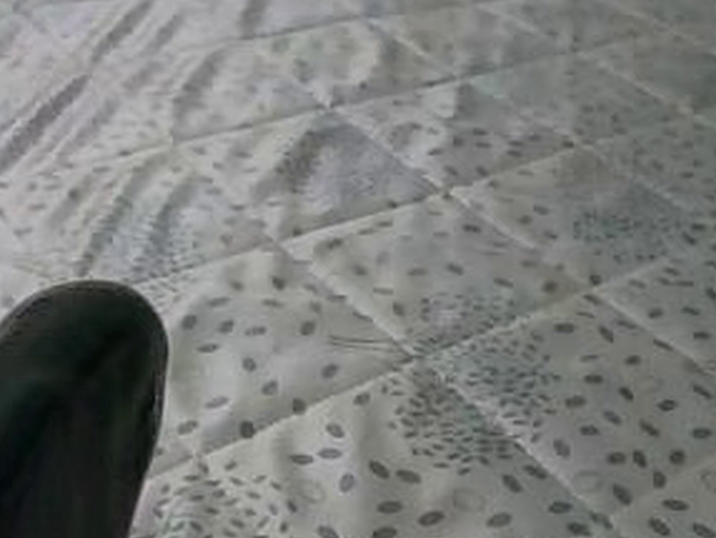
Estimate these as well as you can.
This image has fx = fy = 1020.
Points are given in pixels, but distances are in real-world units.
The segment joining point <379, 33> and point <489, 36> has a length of 74 millimetres.
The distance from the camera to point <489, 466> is 354 millimetres.
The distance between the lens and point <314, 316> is 414 millimetres.
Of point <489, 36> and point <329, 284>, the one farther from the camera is point <489, 36>.
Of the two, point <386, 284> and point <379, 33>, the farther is point <379, 33>.
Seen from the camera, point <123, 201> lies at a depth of 475 millimetres.
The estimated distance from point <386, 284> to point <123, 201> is 132 millimetres.
